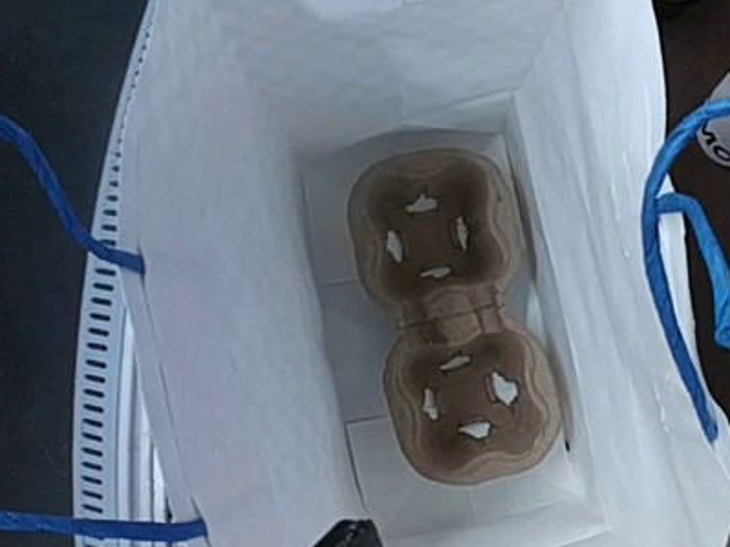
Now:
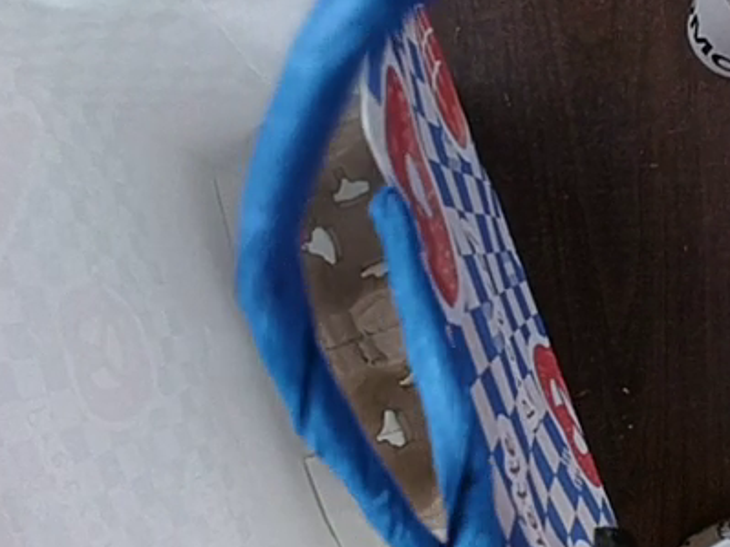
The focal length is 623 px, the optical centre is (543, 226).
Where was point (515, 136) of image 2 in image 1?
hidden
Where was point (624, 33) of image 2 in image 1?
hidden
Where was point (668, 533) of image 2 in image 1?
hidden
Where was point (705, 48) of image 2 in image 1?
[709, 140]
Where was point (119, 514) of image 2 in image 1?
[288, 417]
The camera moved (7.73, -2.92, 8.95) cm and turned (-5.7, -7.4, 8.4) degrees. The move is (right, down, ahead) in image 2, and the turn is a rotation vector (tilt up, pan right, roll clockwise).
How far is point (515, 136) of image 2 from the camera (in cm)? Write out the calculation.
In image 1: hidden, so can't triangulate
Depth by eye ≈ 36.0 cm
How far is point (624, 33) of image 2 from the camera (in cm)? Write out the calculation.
In image 1: hidden, so can't triangulate
Depth by eye ≈ 37.0 cm
